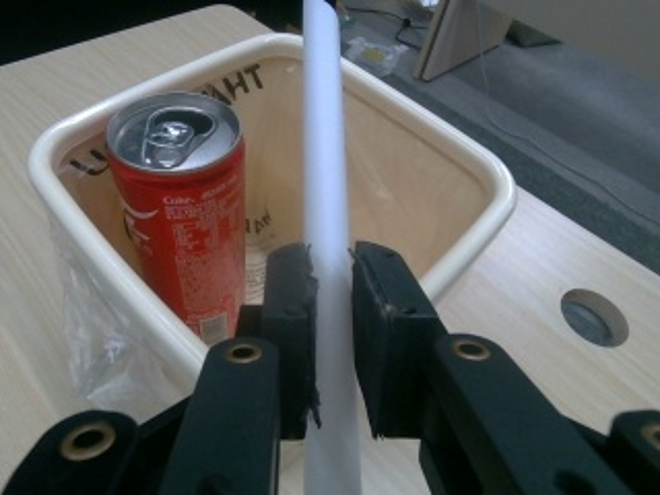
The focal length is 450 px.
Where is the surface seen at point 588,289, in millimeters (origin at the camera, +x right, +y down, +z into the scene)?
(199, 33, 366)

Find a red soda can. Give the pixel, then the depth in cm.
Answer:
(184, 207), 17.3 cm

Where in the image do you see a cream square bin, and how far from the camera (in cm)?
(62,139), 17.4 cm

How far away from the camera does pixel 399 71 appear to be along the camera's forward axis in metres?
1.658

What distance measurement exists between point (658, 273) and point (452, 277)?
4.557 ft

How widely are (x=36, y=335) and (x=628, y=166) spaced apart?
1.742m

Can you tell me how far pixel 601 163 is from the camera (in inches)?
59.94

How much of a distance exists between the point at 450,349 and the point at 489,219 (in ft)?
0.387

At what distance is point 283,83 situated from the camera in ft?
0.830

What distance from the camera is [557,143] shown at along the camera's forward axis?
1.553 metres

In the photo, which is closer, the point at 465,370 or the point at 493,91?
the point at 465,370

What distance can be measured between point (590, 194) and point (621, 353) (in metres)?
1.252

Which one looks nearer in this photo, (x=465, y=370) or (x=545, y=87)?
(x=465, y=370)

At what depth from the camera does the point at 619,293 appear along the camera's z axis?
369 millimetres

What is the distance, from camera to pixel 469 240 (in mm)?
171

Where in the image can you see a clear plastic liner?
(93, 341)

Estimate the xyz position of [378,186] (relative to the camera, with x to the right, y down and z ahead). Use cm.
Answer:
(2.6, -3.4, 25.3)

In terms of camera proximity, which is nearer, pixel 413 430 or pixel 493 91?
pixel 413 430

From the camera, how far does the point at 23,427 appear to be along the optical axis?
0.765 ft

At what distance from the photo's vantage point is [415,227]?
25.1 centimetres

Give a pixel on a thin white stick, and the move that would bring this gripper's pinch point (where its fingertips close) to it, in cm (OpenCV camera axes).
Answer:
(322, 168), offset (0.0, -2.7, 0.4)
